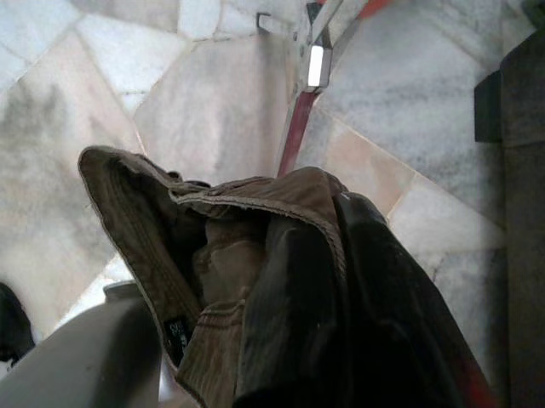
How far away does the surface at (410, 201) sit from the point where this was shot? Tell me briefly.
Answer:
The camera sees the surface at (410, 201) at a depth of 700 mm.
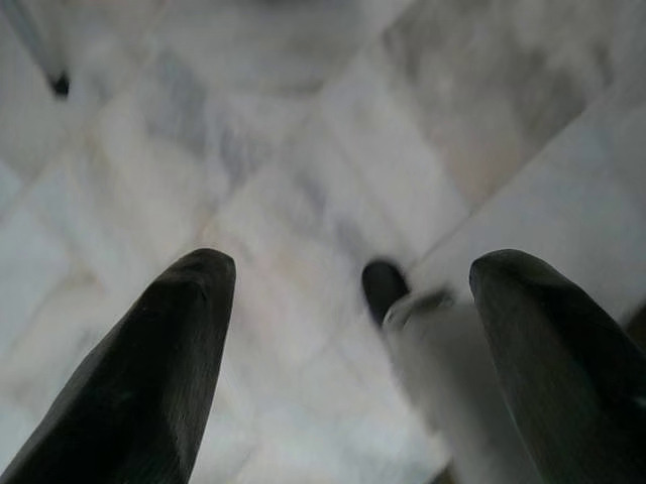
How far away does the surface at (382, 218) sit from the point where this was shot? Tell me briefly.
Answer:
The camera sees the surface at (382, 218) at a depth of 637 mm.
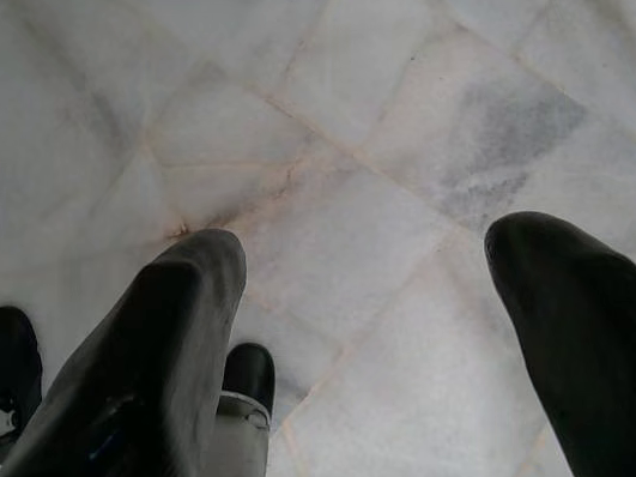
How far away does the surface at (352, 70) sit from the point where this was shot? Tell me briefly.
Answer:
The camera sees the surface at (352, 70) at a depth of 657 mm.
